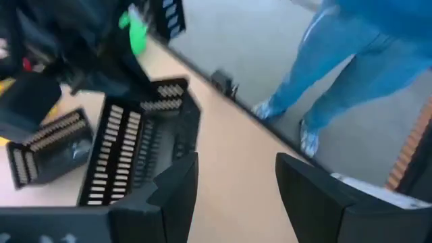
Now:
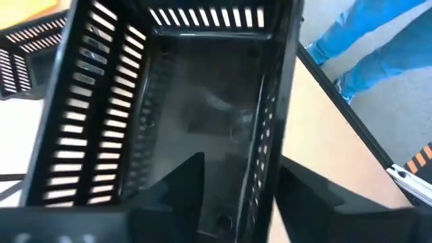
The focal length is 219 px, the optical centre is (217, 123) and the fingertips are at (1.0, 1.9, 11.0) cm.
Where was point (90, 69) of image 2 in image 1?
[109, 139]
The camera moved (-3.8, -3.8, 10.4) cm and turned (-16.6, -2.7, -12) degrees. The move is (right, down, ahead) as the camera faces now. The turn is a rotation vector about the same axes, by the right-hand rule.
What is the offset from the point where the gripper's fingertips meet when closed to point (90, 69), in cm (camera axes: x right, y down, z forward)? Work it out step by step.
In image 1: (109, 139)
Lens distortion: too large to triangulate
Estimated depth ≈ 11.9 cm
Right of the camera = (x − centre x) × depth / focal length = (90 − 217) × 11.9 / 219 = -6.9 cm
Down from the camera = (y − centre y) × depth / focal length = (69 − 123) × 11.9 / 219 = -2.9 cm
From the fingertips = (right, down, depth) − fingertips = (-6.9, -2.9, 11.9) − (1.0, 1.9, 11.0) = (-7.9, -4.8, 0.9) cm
Between the fingers? no
